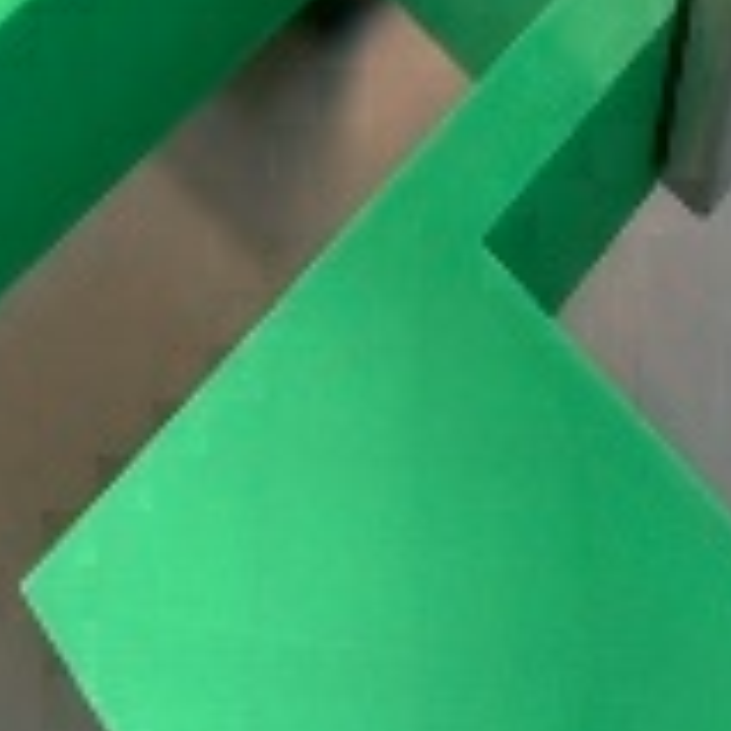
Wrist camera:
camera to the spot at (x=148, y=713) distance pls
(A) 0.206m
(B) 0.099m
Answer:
(B)
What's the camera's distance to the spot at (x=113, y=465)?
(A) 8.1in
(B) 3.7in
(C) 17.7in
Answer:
(A)
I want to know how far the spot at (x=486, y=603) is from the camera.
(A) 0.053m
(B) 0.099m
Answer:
(B)
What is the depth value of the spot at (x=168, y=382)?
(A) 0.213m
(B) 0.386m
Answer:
(A)
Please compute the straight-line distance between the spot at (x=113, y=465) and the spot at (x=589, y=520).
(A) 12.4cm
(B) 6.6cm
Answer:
(A)
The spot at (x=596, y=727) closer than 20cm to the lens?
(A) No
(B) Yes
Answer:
(B)
